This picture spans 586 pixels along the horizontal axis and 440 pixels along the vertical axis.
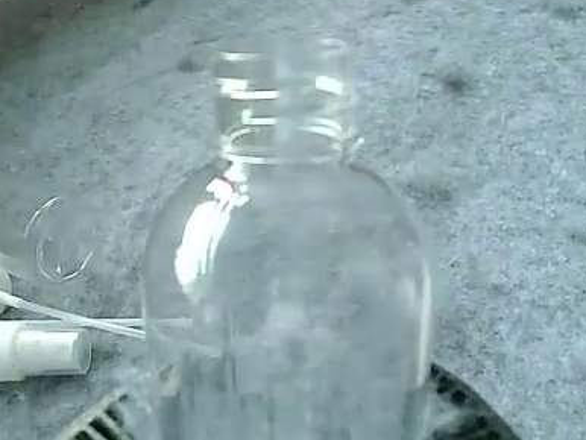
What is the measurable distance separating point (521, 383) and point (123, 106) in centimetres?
26.6

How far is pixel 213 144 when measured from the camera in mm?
354

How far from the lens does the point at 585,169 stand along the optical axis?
306 mm

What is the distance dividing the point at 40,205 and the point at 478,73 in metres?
0.234

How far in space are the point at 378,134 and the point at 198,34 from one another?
17.0cm

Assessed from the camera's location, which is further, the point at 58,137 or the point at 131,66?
the point at 131,66

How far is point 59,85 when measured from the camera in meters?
0.421

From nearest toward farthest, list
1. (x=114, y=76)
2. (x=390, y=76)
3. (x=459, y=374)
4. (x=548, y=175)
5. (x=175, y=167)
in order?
(x=459, y=374) < (x=548, y=175) < (x=175, y=167) < (x=390, y=76) < (x=114, y=76)

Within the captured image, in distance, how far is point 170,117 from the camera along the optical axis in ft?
1.243

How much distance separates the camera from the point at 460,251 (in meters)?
0.278

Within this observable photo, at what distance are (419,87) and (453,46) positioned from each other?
44 mm

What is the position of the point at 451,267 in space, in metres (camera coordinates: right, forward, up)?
(0.061, 0.272, -0.019)

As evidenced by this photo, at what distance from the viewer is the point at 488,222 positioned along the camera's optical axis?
11.36 inches

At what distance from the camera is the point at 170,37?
0.453 meters

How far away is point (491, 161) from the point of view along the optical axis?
31.7cm

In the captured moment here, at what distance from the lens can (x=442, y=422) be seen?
0.109m

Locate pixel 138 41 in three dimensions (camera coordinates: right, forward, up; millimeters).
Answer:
(-101, 452, 117)

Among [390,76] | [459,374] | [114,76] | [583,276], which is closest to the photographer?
[459,374]

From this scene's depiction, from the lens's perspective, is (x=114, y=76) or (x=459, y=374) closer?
(x=459, y=374)

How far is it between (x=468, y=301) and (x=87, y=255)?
16.2cm

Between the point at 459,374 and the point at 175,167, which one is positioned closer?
the point at 459,374

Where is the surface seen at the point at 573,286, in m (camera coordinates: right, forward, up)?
(0.101, 0.258, -0.024)

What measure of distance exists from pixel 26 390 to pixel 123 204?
0.355ft
